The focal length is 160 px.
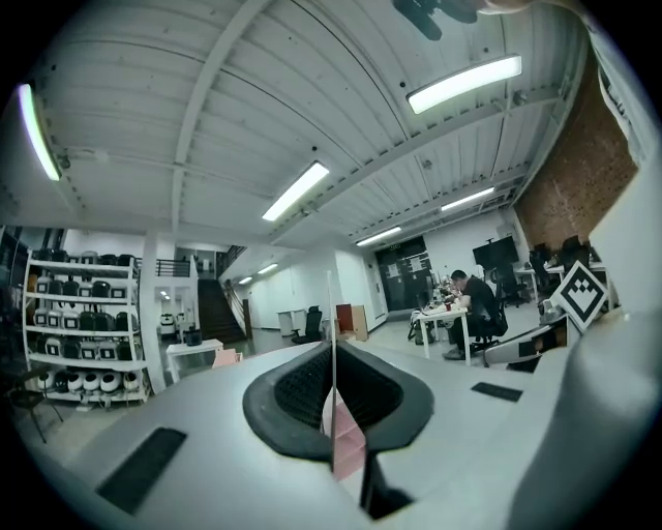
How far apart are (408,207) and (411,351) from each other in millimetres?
2988

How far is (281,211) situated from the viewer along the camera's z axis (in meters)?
2.03

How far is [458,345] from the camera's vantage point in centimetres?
169.7

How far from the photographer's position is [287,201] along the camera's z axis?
184.5cm

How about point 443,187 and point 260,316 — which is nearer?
point 443,187

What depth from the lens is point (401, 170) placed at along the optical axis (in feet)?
6.88

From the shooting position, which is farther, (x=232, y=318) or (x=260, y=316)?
(x=260, y=316)

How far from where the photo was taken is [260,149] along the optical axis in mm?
1423

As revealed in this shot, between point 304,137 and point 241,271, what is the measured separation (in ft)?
14.43

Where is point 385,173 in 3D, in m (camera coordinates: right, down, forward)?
(0.832, -1.412, 2.139)

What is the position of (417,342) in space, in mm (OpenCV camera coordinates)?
(1592, 1437, 2505)

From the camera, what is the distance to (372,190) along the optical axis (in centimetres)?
254.8

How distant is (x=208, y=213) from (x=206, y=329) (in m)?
3.23

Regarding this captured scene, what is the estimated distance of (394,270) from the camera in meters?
4.86

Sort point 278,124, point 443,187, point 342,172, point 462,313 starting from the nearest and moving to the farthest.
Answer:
point 278,124, point 462,313, point 342,172, point 443,187

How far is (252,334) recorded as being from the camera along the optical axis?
439.4cm

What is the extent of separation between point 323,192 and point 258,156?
114.7 centimetres
